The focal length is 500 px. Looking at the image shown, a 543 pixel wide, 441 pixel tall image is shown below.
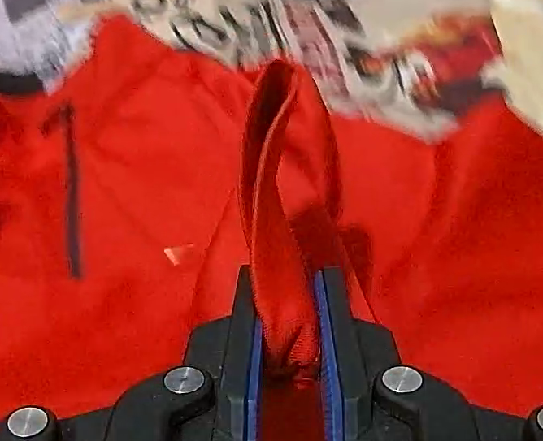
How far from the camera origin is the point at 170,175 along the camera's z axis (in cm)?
27.7

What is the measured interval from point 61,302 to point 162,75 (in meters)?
0.16

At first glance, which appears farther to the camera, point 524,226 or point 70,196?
point 70,196

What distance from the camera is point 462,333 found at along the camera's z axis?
19.3cm

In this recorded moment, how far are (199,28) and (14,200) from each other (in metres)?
0.21

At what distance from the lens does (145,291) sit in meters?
0.24

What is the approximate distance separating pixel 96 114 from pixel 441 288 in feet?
0.82

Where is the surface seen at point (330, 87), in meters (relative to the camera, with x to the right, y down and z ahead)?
(0.048, -0.108, 0.395)

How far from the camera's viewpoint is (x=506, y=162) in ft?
0.72

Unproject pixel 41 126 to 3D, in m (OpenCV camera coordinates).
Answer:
(-0.182, -0.070, 0.360)

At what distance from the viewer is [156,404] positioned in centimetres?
7.7

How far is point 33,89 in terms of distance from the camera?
0.44 metres

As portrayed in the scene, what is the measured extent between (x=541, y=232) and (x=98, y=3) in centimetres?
49.3

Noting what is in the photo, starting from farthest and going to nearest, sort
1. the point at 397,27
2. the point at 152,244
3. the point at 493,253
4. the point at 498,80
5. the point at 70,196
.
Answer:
1. the point at 397,27
2. the point at 498,80
3. the point at 70,196
4. the point at 152,244
5. the point at 493,253

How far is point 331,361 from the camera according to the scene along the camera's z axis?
0.09 metres

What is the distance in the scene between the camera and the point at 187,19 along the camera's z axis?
0.41 metres

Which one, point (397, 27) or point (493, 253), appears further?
point (397, 27)

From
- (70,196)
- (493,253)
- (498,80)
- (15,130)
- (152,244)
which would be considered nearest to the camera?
(493,253)

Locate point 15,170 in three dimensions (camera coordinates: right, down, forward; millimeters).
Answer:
(-194, -33, 342)

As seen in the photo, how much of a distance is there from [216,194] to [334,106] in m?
0.17

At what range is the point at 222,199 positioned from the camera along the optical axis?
25.3 centimetres

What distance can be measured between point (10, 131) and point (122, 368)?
24.0 centimetres
